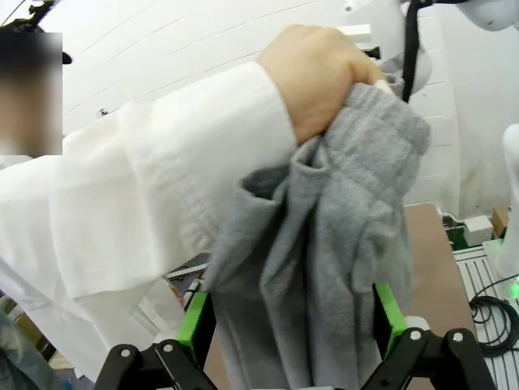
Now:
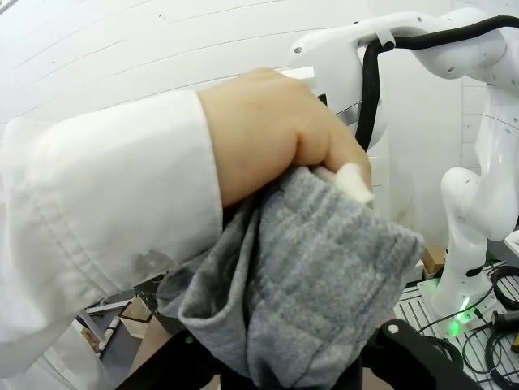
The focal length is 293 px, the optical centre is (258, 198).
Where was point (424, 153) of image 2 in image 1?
[491, 111]
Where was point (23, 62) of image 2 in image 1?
[84, 50]
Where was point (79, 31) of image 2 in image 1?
[136, 14]
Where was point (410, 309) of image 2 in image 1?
[475, 268]
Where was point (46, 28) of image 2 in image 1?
[102, 16]
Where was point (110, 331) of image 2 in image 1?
[189, 293]
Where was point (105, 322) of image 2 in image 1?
[184, 285]
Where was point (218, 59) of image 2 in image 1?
[279, 26]
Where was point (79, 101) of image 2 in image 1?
[146, 79]
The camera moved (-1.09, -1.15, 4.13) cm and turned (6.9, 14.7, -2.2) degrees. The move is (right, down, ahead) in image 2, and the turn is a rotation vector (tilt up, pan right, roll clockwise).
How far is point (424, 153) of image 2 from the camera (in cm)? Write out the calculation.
Match in image 1: (491, 111)
Lens distortion: too large to triangulate
Depth by eye ≈ 159.2 cm
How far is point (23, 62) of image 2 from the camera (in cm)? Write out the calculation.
Match in image 1: (84, 50)
Lens distortion: too large to triangulate
Depth by eye ≈ 143.3 cm
